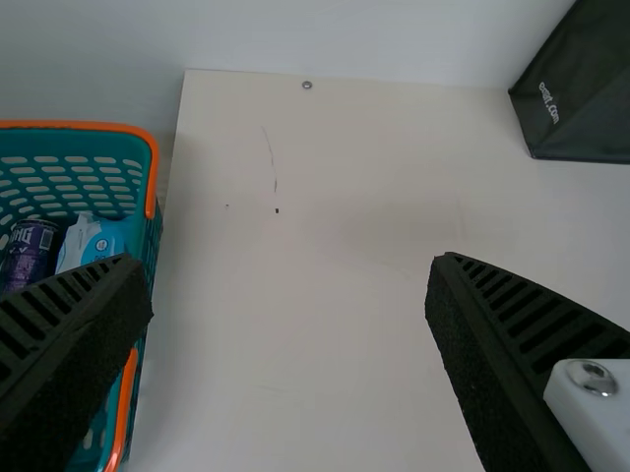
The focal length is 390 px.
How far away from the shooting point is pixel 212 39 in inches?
19.37

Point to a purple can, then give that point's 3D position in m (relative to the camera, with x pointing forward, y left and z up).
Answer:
(32, 252), at (0.482, 0.358, -0.028)

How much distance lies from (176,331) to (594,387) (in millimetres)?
375

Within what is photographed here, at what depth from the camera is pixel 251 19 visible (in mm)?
469

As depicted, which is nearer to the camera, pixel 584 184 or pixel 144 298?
pixel 144 298

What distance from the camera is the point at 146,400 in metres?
0.350

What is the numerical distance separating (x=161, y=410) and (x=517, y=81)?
24.66 inches

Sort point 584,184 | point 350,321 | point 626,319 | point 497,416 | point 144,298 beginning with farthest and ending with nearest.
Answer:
1. point 584,184
2. point 626,319
3. point 350,321
4. point 144,298
5. point 497,416

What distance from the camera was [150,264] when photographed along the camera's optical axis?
15.38 inches

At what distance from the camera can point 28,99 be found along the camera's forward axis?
562mm

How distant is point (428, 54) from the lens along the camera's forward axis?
0.526 metres

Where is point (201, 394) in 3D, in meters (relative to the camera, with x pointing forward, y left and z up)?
(0.357, 0.107, -0.154)

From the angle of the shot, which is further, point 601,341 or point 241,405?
point 241,405

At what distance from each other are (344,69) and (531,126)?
27.5cm

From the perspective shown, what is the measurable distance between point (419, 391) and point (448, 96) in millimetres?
414

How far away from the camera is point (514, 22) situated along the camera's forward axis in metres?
0.486

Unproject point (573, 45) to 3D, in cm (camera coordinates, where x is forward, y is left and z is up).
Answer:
(46.2, -31.4, 22.4)

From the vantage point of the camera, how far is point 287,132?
19.83 inches
